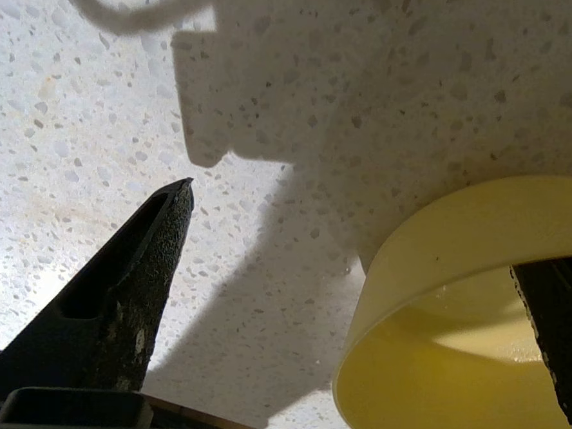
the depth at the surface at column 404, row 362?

6.0 inches.

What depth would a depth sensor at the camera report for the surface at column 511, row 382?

6.3 inches.

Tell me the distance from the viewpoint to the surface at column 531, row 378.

6.3 inches.

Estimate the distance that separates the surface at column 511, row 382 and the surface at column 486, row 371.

0.4 inches.

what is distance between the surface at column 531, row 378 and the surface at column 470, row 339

1.1 inches.

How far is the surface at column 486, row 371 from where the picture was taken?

6.4 inches.

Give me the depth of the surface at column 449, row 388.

6.2 inches.

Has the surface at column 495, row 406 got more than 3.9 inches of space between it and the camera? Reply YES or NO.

YES.

